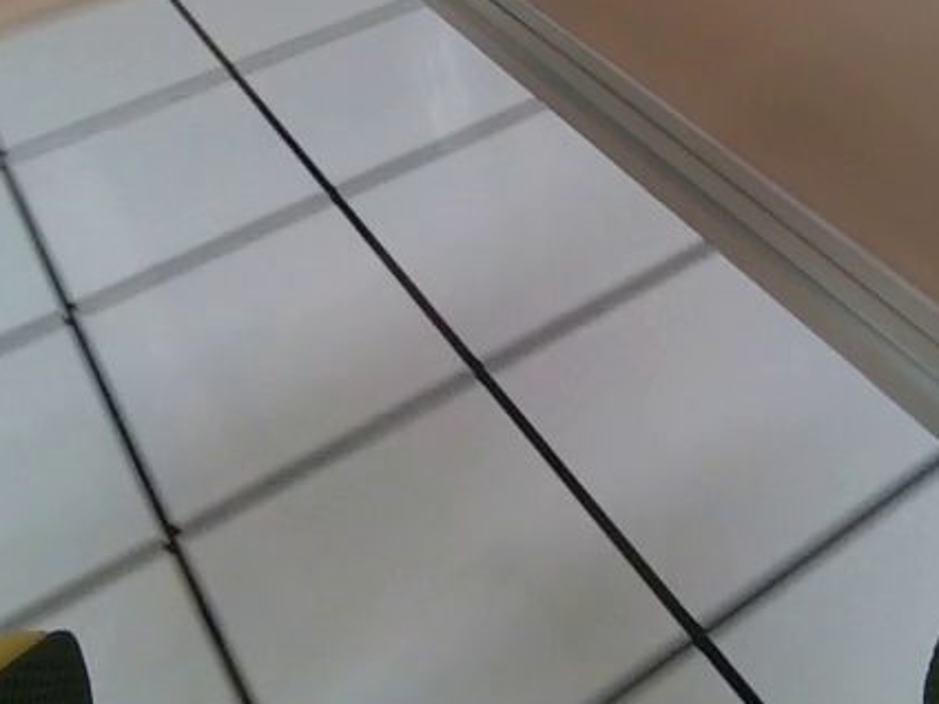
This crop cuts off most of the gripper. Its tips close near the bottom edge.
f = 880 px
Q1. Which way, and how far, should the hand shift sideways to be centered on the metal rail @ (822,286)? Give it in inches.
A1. right 4.2 inches

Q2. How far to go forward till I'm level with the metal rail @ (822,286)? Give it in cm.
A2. 19.7 centimeters

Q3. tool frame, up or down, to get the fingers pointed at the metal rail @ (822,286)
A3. down

